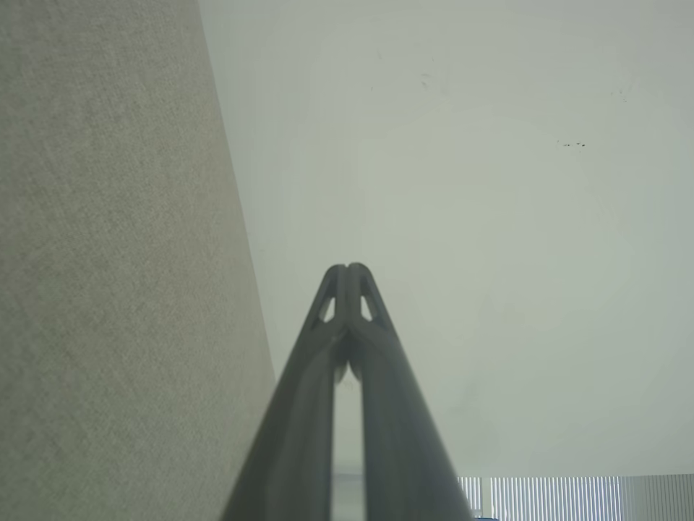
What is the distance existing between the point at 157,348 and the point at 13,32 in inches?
7.30

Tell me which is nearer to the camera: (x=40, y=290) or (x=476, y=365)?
(x=40, y=290)

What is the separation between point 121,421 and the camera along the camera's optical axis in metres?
0.211

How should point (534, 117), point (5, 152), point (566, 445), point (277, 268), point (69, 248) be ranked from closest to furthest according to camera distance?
point (5, 152) → point (69, 248) → point (534, 117) → point (277, 268) → point (566, 445)

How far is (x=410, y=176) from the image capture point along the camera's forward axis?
600 millimetres

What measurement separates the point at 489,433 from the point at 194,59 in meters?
0.978

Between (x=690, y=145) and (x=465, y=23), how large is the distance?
0.398 m

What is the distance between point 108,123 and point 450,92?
469 millimetres

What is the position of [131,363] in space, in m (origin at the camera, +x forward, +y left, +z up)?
(0.219, 0.130, -0.062)

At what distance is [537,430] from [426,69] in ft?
2.895

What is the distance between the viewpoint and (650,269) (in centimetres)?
63.6

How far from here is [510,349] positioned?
78.3 centimetres

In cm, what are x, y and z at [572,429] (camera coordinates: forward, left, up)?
(87.3, -56.5, -42.5)

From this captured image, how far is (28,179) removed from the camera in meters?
0.149

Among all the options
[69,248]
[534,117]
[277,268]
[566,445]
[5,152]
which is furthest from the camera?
[566,445]

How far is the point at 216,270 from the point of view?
33.5 cm

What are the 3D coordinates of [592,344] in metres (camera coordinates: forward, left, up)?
(0.747, -0.529, -0.181)

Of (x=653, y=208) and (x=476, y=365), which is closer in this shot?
(x=653, y=208)

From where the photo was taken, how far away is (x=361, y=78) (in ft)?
1.698

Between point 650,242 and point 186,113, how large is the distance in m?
0.751

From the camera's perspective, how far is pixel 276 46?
496 mm

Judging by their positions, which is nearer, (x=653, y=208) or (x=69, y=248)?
(x=69, y=248)

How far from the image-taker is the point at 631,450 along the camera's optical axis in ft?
2.847
